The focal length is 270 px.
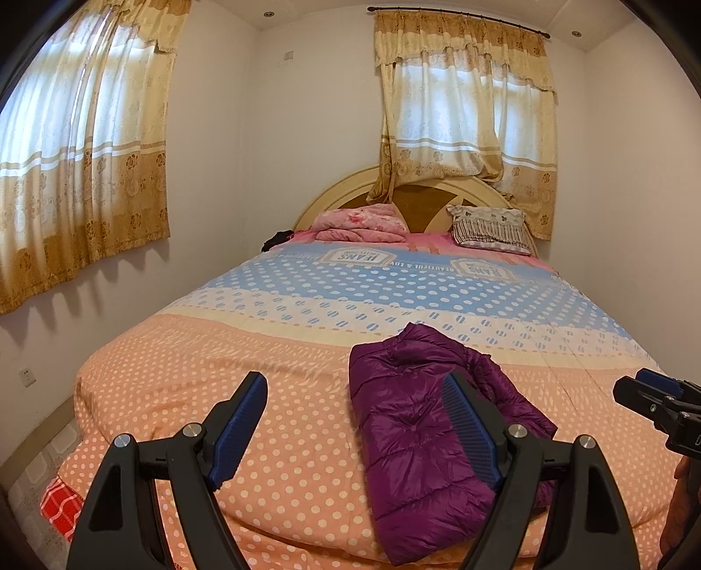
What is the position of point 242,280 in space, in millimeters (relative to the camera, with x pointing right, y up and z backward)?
(-388, 73, -897)

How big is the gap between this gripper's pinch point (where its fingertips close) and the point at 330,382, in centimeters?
33.3

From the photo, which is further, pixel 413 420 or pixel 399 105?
pixel 399 105

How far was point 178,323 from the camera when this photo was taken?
0.592 m

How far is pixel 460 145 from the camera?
1.550m

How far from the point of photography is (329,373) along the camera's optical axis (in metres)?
0.458

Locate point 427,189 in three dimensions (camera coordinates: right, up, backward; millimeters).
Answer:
(535, 799, -1762)

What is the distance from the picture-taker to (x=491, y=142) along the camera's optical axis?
1483 mm

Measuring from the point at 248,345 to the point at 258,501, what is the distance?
35.4cm

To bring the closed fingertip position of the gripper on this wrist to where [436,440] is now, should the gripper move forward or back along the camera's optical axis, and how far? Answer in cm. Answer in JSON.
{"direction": "forward", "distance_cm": 11.8}

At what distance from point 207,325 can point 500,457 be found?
66.6 cm

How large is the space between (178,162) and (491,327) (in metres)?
1.899

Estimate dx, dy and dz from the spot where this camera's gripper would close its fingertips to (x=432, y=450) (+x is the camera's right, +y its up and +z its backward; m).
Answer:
(0.082, -0.118, -0.110)

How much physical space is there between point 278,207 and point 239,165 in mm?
524

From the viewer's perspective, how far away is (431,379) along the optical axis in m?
0.323

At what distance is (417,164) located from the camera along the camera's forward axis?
168.3cm

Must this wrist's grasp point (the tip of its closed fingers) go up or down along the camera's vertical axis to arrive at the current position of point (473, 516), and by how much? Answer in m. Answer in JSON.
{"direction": "down", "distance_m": 0.158}

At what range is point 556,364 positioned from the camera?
0.473 metres

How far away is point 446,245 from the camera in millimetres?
1538

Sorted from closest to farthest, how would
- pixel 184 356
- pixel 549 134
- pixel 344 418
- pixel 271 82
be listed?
pixel 344 418, pixel 184 356, pixel 549 134, pixel 271 82

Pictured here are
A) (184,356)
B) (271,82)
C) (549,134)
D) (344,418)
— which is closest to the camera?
(344,418)

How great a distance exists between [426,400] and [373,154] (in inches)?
75.22

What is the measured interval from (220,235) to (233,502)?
6.755ft

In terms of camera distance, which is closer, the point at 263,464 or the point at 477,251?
the point at 263,464

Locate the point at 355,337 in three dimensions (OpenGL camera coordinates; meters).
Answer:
(0.006, -0.078, -0.585)

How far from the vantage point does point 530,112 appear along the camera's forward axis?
4.359 feet
